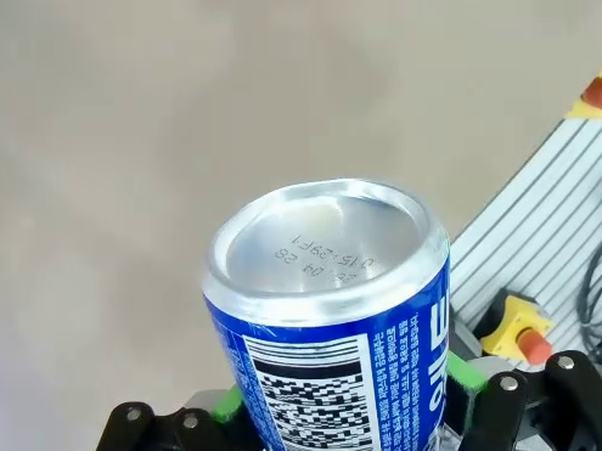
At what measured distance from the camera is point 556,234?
21.26 inches

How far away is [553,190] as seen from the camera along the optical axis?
1.676ft

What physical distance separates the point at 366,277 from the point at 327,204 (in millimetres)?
26

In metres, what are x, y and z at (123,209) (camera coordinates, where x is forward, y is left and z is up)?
(0.307, 0.130, 0.011)

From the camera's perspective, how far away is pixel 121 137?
28.6 cm

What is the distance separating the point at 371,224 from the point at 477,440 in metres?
0.05

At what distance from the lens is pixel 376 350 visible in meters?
0.08

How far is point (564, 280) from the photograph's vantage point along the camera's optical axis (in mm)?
576

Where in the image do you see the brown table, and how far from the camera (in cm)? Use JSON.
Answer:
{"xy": [183, 68], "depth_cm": 27.4}

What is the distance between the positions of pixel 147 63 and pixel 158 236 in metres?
0.12

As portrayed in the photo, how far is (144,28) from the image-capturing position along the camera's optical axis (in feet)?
0.85

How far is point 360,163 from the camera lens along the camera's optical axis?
31.8 cm

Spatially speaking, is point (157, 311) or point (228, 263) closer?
point (228, 263)

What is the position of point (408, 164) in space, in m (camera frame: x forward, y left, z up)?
(0.323, -0.080, 0.046)

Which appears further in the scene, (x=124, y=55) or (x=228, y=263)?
(x=124, y=55)

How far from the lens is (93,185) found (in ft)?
0.97

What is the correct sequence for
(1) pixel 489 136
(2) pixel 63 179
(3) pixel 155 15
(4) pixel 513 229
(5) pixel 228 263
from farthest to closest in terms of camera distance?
(4) pixel 513 229, (1) pixel 489 136, (2) pixel 63 179, (3) pixel 155 15, (5) pixel 228 263

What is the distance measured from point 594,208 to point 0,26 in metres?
0.70
